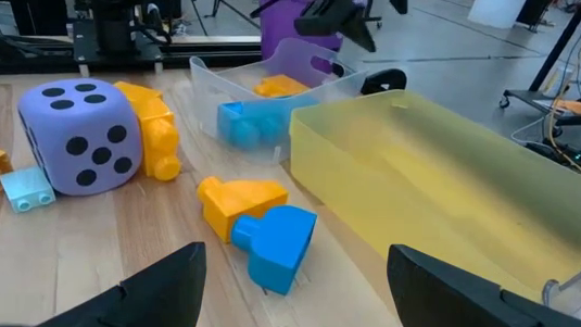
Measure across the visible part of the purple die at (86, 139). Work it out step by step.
Real span ≈ 10.1 cm
Edge pixels: (65, 81), (104, 190)
Span in pixels = √((104 - 65)² + (190 - 81)²) = 116 px
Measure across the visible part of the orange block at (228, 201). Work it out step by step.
Real span ≈ 5.7 cm
Edge pixels: (206, 218), (260, 180)
Span in pixels = √((260 - 206)² + (218 - 180)²) = 66 px
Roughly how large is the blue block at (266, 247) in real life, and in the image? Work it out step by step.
Real span ≈ 6.5 cm
Edge pixels: (254, 282), (282, 205)
Span in pixels = √((282 - 254)² + (282 - 205)²) = 82 px
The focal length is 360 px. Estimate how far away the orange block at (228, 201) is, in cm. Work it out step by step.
Depth = focal length · real span / span in pixels = 360 · 5.7 / 66 = 31.1 cm
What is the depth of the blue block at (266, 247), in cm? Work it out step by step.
Depth = focal length · real span / span in pixels = 360 · 6.5 / 82 = 28.5 cm
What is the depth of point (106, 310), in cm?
6.4
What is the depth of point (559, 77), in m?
2.993
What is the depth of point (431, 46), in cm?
403.0
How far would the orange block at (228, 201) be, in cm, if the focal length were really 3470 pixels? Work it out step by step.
Depth = focal length · real span / span in pixels = 3470 · 5.7 / 66 = 299.7 cm
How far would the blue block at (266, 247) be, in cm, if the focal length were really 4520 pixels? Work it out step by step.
Depth = focal length · real span / span in pixels = 4520 · 6.5 / 82 = 358.3 cm
